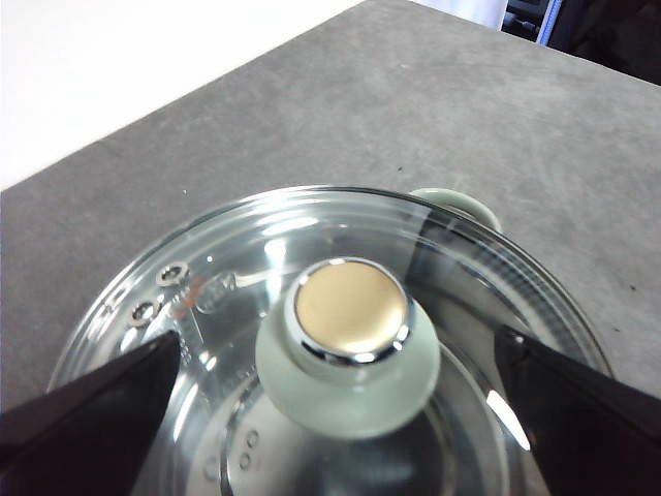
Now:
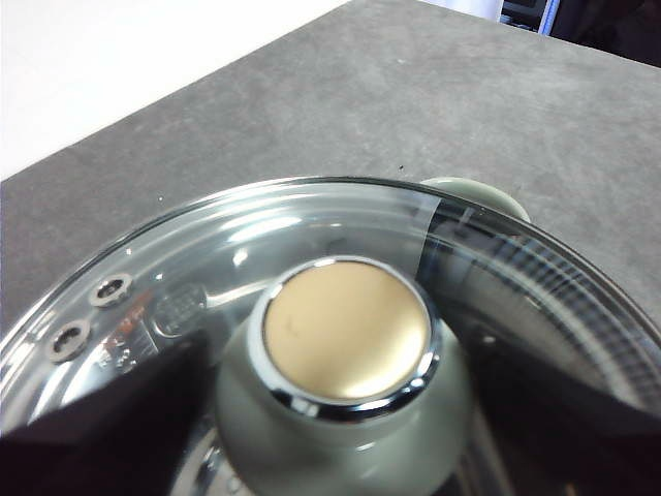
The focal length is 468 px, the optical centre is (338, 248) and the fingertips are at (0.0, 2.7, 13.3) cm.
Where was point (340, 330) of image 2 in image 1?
[346, 308]
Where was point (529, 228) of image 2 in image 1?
[500, 238]
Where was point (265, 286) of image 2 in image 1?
[288, 272]
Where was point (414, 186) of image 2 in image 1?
[408, 197]
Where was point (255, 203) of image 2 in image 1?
[279, 205]
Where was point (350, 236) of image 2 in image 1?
[355, 234]
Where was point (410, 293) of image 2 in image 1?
[396, 287]
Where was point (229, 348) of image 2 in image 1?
[269, 317]
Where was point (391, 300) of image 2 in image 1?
[383, 290]
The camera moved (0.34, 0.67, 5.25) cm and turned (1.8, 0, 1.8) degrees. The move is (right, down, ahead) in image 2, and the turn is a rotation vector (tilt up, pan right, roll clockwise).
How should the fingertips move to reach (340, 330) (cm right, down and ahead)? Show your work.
In image 1: (346, 308)
Lens distortion: small
With the camera's turn undone = (346, 308) rotated by (-1.8, 0, -1.8) degrees = (348, 323)
Parallax in x = 348 − 340 = 8 px, too small to triangulate
Depth by eye ≈ 11.1 cm
Right of the camera = (x − centre x) × depth ÷ focal length = (340 − 338) × 11.1 ÷ 468 = 0.0 cm
Down from the camera = (y − centre y) × depth ÷ focal length = (330 − 248) × 11.1 ÷ 468 = 1.9 cm
Offset = (right, down, depth) − fingertips = (0.0, 1.9, 11.1) − (0.0, 2.7, 13.3) = (0.0, -0.8, -2.2) cm
Between the fingers? maybe
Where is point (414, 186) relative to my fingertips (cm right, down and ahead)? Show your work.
In image 1: (408, 197)
Lens distortion: small
With the camera's turn undone = (408, 197) rotated by (-1.8, 0, -1.8) degrees = (406, 210)
Parallax in y = 210 − 186 = 24 px
Pixels from centre = 210 − 248 = -38 px
Depth = (focal length × move down − pixels from centre × move ahead) ÷ parallax = (468 × 0.67 − (-38) × 5.25) ÷ 24 = (313.56 − (-199.5)) ÷ 24 = 513.06 ÷ 24 = 21.4 cm
Right of the camera = (x − centre x) × depth ÷ focal length = (414 − 338) × 21.4 ÷ 468 = 3.5 cm
Down from the camera = (y − centre y) × depth ÷ focal length = (186 − 248) × 21.4 ÷ 468 = -2.8 cm
Offset = (right, down, depth) − fingertips = (3.5, -2.8, 21.4) − (0.0, 2.7, 13.3) = (3.5, -5.5, 8.1) cm
Between the fingers? no
